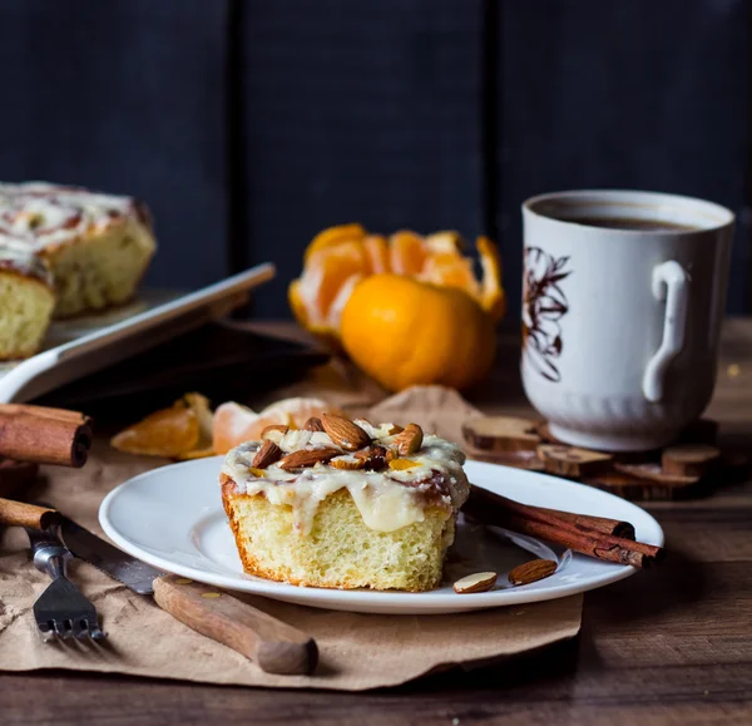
> checking depth order, the metal fork at pixel x=60, y=593 or the white ceramic mug at pixel x=622, y=314 nearer the camera?
Options: the metal fork | the white ceramic mug
the metal fork
> Checking: how far is the white ceramic mug at pixel x=622, y=314 from the spot at pixel x=337, y=574?
Options: 17 cm | 11 cm
17 cm
> Which one is closer up, the wooden coaster at pixel x=605, y=467 or the white ceramic plate at pixel x=209, y=552?
Options: the white ceramic plate | the wooden coaster
the white ceramic plate
> How far off is the metal fork at pixel x=60, y=593 from the white ceramic plate at pixel x=209, y=552?
Options: 10 cm | 1 cm | 3 cm | 5 cm
5 cm
> Could you estimate how much farther the spot at pixel x=438, y=380 is from the camera than the spot at pixel x=337, y=574?
Options: 23 cm | 33 cm
23 cm
